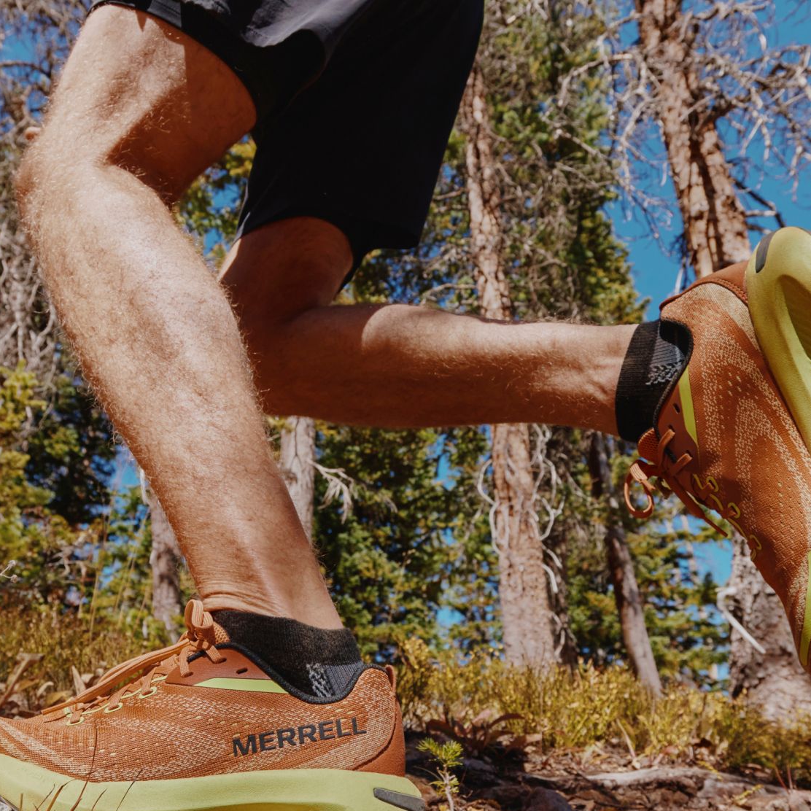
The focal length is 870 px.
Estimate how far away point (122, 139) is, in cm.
57.1
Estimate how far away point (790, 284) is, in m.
0.615
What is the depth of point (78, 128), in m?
0.567
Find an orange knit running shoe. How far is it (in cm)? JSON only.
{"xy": [208, 760], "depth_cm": 52.6}
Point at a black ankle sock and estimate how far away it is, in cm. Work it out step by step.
Pixel: (296, 652)
Endpoints: (211, 612), (356, 676)
Size in the image = sqrt((356 - 211)**2 + (676 - 612)**2) = 158 px
Physical size ~ 9.8 cm
Distance = focal length * physical size / size in the image = 870 * 9.8 / 158 = 54.0 cm
